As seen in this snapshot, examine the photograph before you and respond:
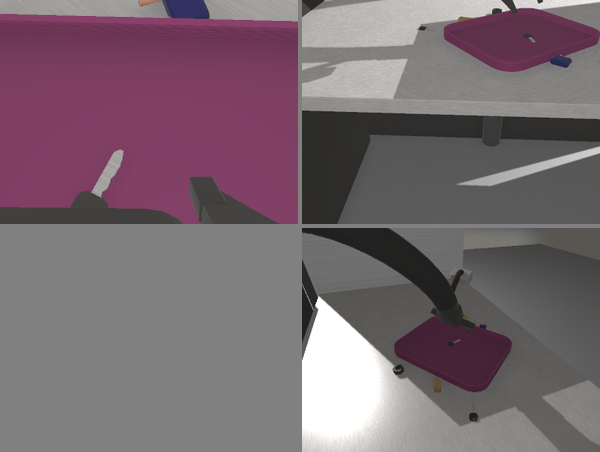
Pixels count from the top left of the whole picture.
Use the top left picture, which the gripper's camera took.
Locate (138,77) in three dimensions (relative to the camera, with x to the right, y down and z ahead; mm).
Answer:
(-7, -22, 250)

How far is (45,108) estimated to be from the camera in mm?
244

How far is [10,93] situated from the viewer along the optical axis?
0.816 ft

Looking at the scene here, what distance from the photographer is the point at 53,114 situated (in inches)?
9.55

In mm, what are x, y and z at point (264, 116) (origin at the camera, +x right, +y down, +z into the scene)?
(69, 2, 237)

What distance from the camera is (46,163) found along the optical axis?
0.231 m

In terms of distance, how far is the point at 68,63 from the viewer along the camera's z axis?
0.255 m

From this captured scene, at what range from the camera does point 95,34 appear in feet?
0.846

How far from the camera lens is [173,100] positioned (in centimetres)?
24.3

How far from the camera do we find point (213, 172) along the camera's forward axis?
22.6cm
